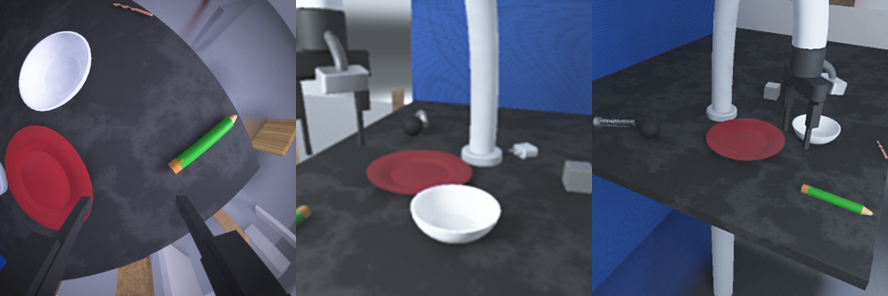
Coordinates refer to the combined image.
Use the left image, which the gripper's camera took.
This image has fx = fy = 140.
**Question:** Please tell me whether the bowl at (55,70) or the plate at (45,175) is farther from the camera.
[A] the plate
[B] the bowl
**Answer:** A

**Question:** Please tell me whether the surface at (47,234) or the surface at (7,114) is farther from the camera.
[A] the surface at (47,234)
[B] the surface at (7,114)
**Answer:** A

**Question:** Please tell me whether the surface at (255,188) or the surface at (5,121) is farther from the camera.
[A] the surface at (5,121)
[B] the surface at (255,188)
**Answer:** B

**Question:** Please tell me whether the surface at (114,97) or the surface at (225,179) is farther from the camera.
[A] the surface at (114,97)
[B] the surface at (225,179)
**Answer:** B

